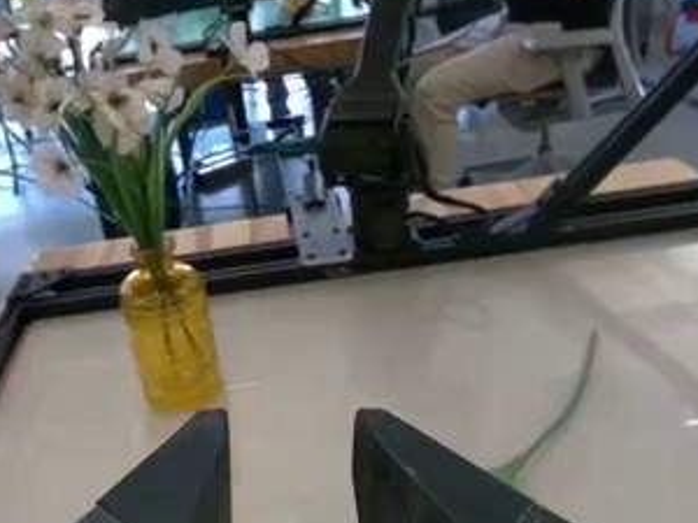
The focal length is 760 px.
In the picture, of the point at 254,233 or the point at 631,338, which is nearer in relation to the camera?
the point at 631,338

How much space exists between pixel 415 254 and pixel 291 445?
0.281m

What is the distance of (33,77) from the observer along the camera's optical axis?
0.425 meters

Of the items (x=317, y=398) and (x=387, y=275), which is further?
(x=387, y=275)

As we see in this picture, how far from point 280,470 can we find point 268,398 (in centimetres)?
8.5

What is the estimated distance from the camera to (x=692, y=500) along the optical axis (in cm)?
45.6

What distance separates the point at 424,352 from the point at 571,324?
12.1cm

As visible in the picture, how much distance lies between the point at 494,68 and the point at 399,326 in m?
2.012

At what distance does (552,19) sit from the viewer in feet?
8.392

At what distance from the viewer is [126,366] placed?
626 mm

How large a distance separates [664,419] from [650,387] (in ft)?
0.118

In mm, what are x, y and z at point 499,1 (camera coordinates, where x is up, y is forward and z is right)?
(908, 2833, 505)

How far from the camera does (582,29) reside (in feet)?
8.323

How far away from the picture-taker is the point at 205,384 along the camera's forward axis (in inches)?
22.41

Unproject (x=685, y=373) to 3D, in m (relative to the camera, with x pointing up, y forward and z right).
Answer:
(-0.080, 0.567, 0.231)

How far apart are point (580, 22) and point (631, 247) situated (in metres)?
1.973

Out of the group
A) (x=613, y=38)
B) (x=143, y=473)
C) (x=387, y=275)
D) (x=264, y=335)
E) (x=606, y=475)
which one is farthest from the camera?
(x=613, y=38)

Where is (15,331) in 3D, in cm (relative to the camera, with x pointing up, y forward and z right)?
(-6.6, 67.9, -32.0)

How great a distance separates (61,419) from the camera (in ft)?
1.834

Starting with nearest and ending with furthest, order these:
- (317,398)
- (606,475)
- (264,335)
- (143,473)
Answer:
(143,473) < (606,475) < (317,398) < (264,335)

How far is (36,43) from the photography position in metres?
0.419

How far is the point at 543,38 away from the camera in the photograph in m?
2.511

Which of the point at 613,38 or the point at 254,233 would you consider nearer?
the point at 254,233
